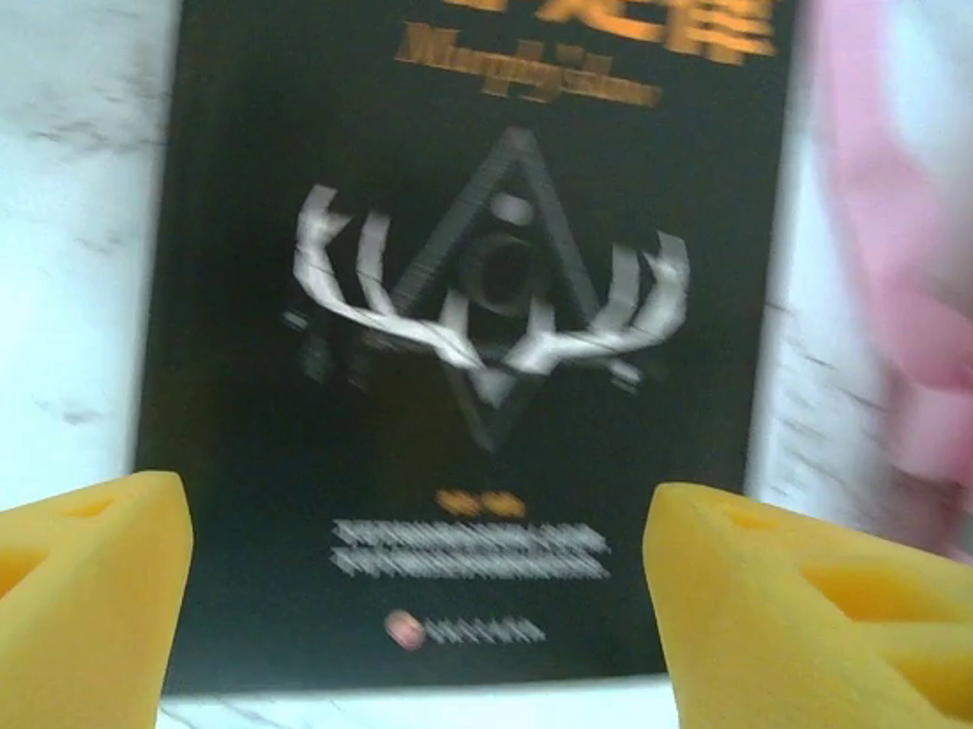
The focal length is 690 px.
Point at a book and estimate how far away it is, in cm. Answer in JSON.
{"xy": [475, 133], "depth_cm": 14.6}
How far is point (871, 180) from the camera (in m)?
0.195
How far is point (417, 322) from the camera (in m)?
0.145
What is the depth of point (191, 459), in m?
0.136
